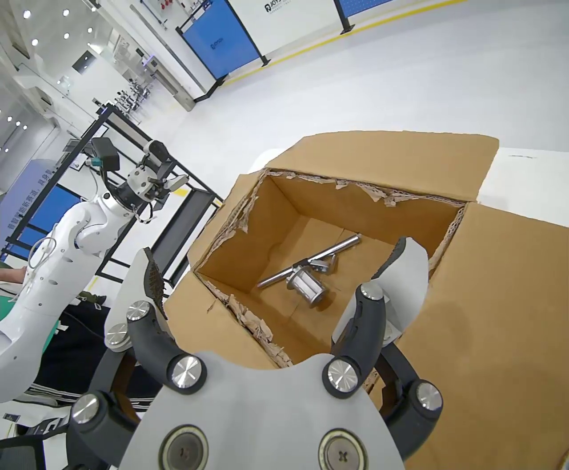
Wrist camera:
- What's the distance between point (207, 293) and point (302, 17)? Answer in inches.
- Approx. 137.7 in.
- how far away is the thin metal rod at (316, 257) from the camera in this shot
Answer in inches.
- Approx. 16.4 in.
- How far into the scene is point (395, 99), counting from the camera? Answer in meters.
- Approx. 1.400 m.
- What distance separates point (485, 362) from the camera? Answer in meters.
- Approx. 0.138 m.
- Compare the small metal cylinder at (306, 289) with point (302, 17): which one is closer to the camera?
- The small metal cylinder at (306, 289).
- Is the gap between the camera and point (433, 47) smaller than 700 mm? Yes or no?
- No.
